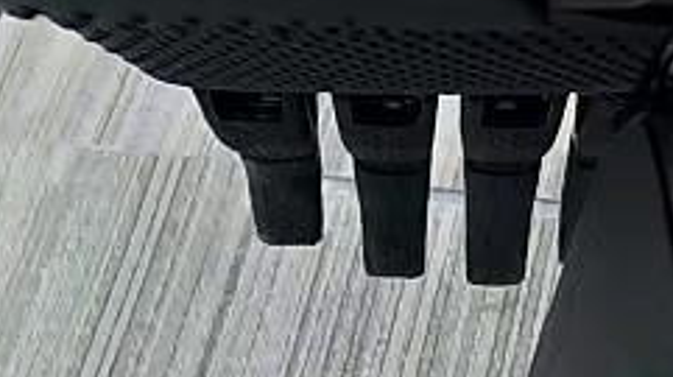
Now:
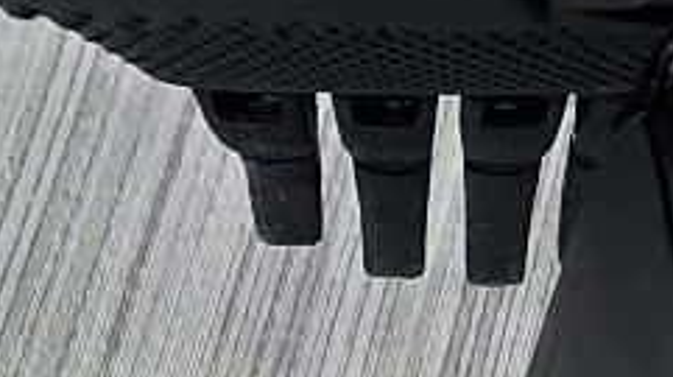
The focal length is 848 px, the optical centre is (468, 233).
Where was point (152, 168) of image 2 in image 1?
[212, 297]
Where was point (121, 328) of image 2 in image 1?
out of view
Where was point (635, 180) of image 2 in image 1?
on the gripper
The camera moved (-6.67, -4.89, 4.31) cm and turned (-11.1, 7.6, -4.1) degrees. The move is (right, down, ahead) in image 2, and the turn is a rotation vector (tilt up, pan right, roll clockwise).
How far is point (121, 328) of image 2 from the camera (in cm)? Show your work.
In image 1: out of view, so can't triangulate
Depth by eye ≈ 53.8 cm
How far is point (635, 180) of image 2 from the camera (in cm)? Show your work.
In image 1: it moves with the camera, so can't triangulate
Depth by eye ≈ 6.3 cm
